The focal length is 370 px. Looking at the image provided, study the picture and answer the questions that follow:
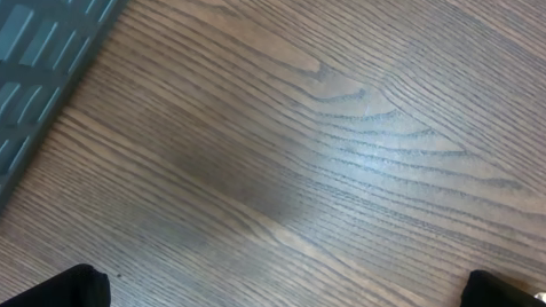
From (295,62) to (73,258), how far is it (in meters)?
0.228

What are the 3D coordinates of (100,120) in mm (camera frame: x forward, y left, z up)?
(283, 130, 25)

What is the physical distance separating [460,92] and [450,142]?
0.040m

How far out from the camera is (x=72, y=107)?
0.924 feet

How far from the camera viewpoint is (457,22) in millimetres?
282

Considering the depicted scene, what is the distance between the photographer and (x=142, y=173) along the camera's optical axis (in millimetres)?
286

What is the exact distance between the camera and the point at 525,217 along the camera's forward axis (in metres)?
0.292

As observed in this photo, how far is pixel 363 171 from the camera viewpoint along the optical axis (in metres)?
0.288

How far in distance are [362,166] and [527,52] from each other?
6.21 inches

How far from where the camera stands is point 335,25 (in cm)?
28.1

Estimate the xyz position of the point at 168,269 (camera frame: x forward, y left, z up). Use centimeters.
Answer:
(29.1, 8.1, -9.1)

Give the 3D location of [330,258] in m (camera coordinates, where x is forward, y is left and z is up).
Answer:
(0.292, -0.045, -0.083)

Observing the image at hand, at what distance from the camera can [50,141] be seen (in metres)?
0.283

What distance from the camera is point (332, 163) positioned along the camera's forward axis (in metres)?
0.287

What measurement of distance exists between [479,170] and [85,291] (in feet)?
0.951

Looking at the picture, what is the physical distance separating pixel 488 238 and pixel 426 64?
5.83 inches

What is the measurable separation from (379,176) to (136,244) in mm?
196

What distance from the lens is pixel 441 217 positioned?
0.291 meters
